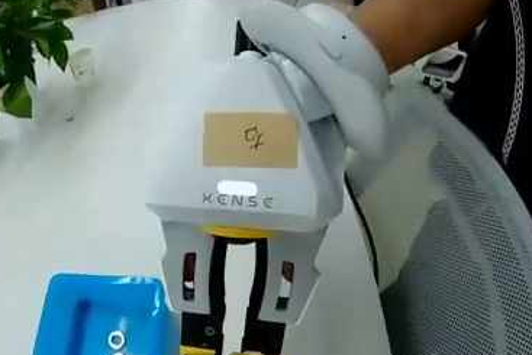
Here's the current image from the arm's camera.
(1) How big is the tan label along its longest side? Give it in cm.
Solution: 2.6
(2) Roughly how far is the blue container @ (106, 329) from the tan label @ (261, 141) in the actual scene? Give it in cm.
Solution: 28.1
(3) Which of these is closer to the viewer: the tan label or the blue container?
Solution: tan label
